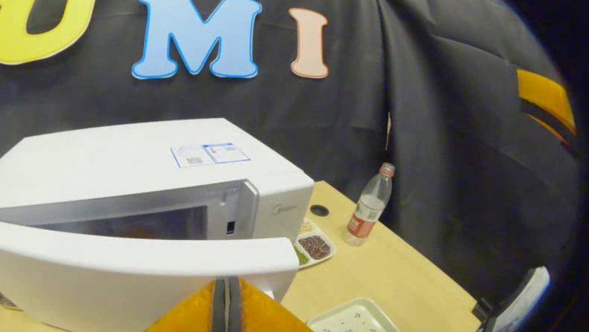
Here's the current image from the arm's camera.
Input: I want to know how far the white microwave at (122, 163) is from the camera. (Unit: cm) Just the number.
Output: 21.2
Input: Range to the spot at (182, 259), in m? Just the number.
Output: 0.118
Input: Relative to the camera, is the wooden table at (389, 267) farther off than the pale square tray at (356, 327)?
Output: yep
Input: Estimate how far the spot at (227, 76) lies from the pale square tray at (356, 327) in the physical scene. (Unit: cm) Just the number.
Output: 74.3
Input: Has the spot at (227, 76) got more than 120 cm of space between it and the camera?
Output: nope
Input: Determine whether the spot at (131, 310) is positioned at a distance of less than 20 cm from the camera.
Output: yep
